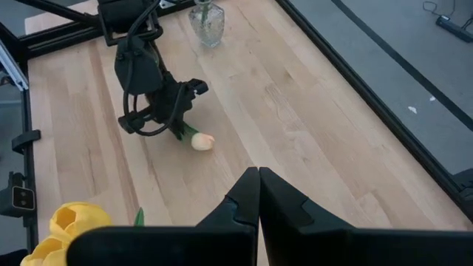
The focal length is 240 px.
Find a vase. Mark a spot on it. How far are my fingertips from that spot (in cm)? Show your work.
Where the fingertips would meet: pixel (260, 175), depth ≈ 10.9 cm
Vase: pixel (208, 13), depth ≈ 57.0 cm
Forward = object depth − fingertip depth = 57.0 − 10.9 = 46.1 cm
Right of the fingertips ≈ -8.1 cm
Down from the fingertips ≈ -30.9 cm
Total distance = √(forward² + right² + down²) = √(46.1² + (-8.1)² + (-30.9)²) = 56.1 cm
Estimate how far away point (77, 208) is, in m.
0.157
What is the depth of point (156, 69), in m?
0.356
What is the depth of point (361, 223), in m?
0.427
